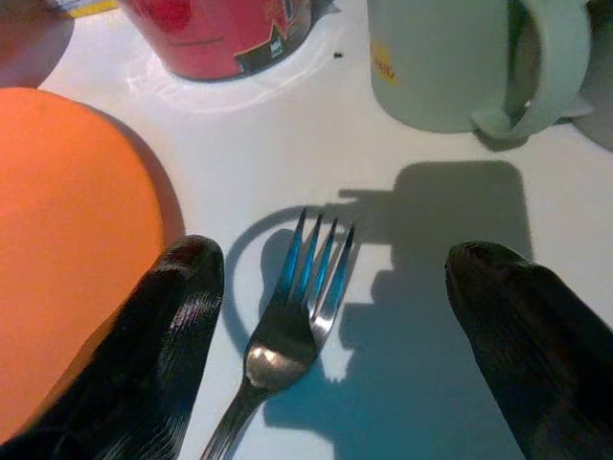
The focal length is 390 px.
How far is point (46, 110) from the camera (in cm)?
22.5
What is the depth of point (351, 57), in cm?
22.4
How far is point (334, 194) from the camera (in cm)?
17.6
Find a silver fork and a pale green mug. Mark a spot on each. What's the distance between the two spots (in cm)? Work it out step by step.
Silver fork: at (290, 334), depth ≈ 14.2 cm
Pale green mug: at (443, 53), depth ≈ 13.5 cm
Gap in the image plane ≈ 11.4 cm
Depth gap = 14.2 - 13.5 = 0.7 cm
Total distance = sqrt(gap in the image plane^2 + depth gap^2) = sqrt(11.4^2 + 0.7^2) = 11.4 cm
